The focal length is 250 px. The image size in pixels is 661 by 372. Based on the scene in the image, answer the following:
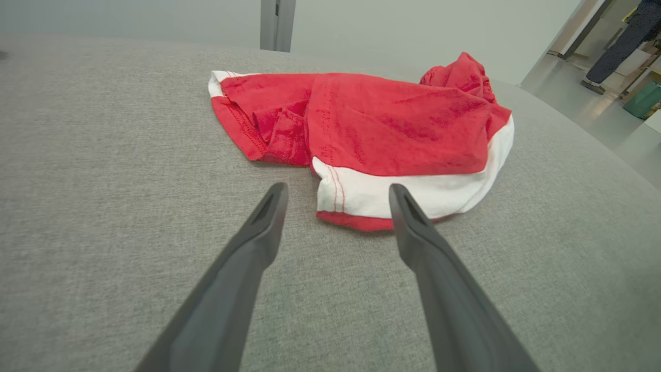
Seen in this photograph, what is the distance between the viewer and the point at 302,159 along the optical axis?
189 millimetres

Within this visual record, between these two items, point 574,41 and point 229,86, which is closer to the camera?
point 229,86

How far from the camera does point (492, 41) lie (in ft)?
2.67

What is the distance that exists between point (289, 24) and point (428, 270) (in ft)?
2.19

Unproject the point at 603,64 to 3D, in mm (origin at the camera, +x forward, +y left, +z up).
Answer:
(2379, -2751, 1163)

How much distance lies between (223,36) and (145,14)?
15.3cm

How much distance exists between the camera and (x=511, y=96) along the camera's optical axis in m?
0.46

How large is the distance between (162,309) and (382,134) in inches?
6.37

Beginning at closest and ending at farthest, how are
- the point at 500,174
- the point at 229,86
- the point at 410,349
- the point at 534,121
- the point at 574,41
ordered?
the point at 410,349, the point at 229,86, the point at 500,174, the point at 534,121, the point at 574,41

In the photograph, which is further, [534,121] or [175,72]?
[534,121]

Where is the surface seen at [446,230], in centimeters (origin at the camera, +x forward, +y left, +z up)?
(18.6, -8.6, -3.8)

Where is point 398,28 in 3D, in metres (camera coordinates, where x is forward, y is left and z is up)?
(0.685, -0.187, 0.416)

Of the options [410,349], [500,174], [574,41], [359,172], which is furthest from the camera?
[574,41]

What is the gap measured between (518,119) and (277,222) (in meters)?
0.43

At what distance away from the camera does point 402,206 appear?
0.296ft

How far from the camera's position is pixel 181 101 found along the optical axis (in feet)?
0.70

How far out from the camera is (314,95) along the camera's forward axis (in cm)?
20.6

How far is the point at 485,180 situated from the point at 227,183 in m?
0.19

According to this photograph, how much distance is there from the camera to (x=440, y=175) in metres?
0.18

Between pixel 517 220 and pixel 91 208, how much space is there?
1.001 ft

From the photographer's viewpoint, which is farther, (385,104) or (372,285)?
(385,104)

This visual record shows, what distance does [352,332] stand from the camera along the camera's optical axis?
130mm

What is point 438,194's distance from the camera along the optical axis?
0.564 feet
